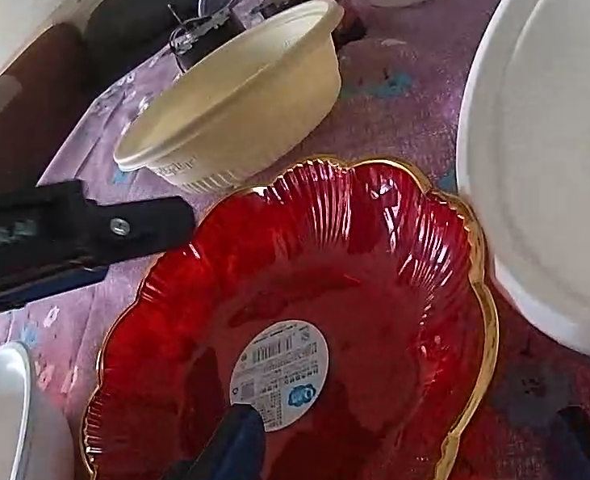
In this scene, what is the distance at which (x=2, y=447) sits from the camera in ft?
0.783

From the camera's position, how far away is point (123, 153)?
0.264 meters

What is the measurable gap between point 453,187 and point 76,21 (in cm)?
202.4

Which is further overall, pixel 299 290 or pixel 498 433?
pixel 299 290

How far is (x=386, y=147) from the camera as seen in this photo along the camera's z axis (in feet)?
0.729

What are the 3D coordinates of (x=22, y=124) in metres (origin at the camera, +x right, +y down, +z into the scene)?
(-0.926, -0.387, 1.447)

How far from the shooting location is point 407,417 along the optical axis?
134mm

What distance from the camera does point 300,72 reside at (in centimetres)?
21.8

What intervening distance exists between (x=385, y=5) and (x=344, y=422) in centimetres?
29.8

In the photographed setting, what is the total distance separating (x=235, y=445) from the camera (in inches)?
3.81

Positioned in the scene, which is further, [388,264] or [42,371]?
[42,371]

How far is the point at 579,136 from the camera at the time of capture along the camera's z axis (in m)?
0.142

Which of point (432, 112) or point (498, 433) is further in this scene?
point (432, 112)

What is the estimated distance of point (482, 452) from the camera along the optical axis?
0.116 m

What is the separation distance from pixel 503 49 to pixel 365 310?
103 mm

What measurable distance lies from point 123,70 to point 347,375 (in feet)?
5.458

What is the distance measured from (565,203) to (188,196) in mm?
221

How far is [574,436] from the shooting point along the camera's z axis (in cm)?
8.4

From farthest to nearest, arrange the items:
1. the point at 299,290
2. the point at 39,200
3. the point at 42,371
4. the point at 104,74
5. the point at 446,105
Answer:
the point at 104,74
the point at 42,371
the point at 446,105
the point at 299,290
the point at 39,200

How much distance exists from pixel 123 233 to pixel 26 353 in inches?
4.59

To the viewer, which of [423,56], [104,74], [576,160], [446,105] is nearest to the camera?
[576,160]

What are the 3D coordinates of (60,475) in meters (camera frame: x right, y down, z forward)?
(-0.112, 0.100, 0.188)

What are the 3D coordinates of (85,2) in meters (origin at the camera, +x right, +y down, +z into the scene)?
(-0.864, -0.924, 1.673)
